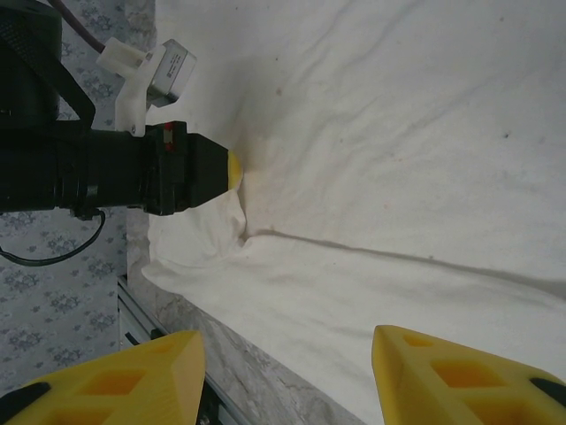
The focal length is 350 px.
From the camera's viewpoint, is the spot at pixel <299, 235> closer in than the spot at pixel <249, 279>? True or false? true
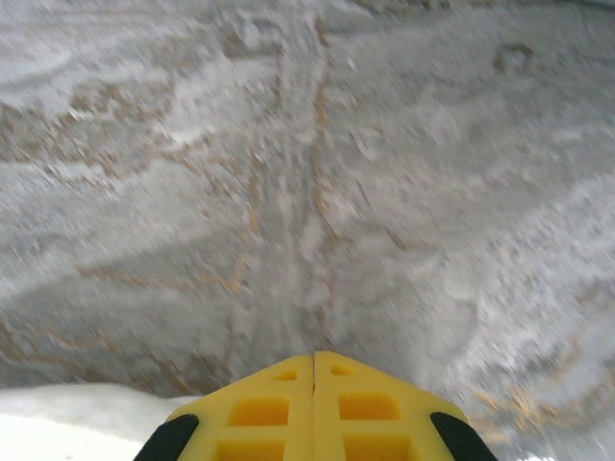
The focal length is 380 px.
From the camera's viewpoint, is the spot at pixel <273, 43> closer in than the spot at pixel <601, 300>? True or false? false
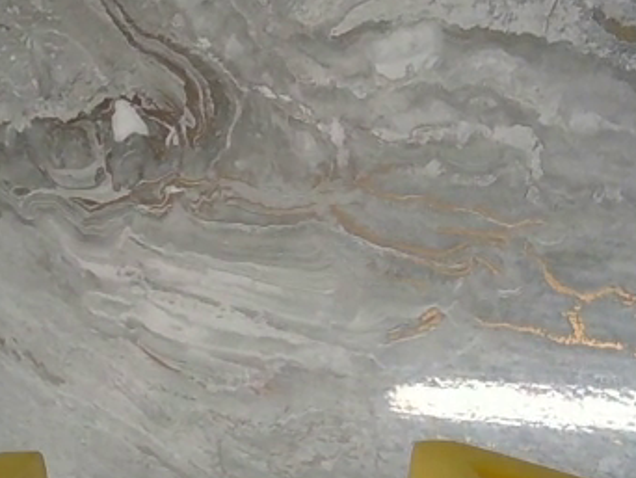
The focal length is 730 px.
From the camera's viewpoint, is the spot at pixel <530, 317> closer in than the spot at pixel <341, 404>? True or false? true
